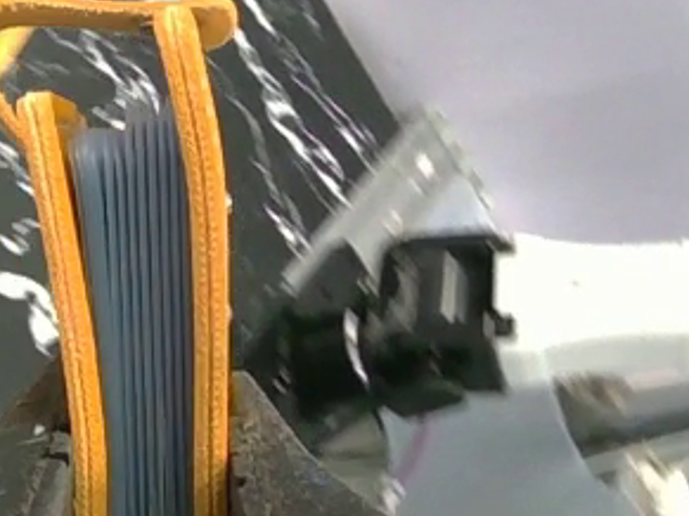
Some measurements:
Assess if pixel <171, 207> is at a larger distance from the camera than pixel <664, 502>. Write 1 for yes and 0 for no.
0
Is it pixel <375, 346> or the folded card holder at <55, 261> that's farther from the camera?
Pixel <375, 346>.
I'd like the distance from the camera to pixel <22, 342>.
481 mm.
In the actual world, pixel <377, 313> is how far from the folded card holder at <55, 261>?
455 mm.
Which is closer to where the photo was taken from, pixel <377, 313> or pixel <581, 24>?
Pixel <377, 313>.
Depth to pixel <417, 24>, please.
797 mm.
